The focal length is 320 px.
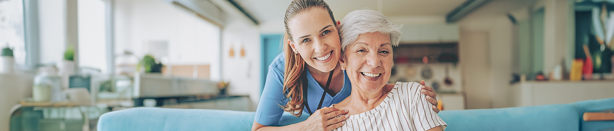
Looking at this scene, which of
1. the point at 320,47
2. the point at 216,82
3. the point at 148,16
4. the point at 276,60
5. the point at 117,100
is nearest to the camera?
the point at 320,47

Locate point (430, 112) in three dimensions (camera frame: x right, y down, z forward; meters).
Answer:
(0.42, 0.16, 1.07)

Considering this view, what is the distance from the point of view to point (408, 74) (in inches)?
251

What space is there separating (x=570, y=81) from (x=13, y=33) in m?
6.38

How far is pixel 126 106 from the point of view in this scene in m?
3.61

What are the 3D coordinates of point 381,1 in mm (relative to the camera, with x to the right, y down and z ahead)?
(376, -320, 1586)

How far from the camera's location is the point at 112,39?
184 inches

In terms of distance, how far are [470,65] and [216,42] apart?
5.25 m

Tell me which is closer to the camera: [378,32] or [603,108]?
[378,32]

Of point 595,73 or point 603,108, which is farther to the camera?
point 595,73

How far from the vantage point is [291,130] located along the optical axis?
4.00 feet

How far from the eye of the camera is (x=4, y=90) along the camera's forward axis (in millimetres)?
2639

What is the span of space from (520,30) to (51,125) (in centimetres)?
701

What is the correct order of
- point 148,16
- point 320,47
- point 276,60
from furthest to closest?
point 148,16, point 276,60, point 320,47

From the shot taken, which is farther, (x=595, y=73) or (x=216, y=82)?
(x=216, y=82)

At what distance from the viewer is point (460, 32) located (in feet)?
20.7

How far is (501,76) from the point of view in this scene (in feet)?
20.4

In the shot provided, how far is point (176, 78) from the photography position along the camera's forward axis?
4609mm

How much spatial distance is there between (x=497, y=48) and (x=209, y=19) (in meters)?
5.57

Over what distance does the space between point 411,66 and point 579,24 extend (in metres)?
2.65

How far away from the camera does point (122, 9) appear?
4.93 metres

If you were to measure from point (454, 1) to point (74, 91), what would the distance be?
5174 mm

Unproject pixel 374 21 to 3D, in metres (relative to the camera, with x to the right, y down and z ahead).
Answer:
(0.23, -0.15, 1.10)
